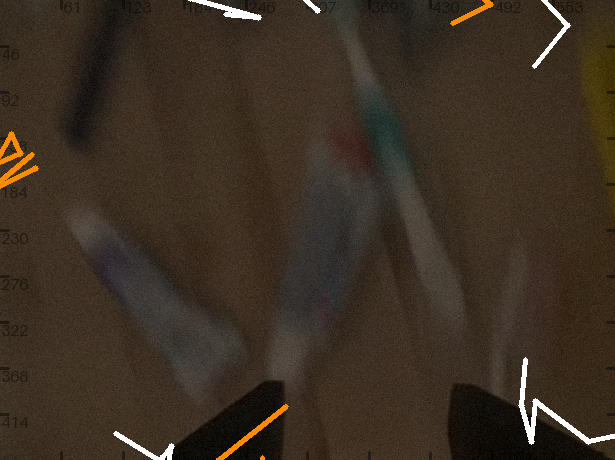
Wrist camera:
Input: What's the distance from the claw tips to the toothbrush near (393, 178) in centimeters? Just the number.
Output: 13.7
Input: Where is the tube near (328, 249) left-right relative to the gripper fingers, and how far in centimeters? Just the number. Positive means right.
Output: -1.0
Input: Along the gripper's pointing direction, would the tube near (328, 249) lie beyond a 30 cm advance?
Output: no
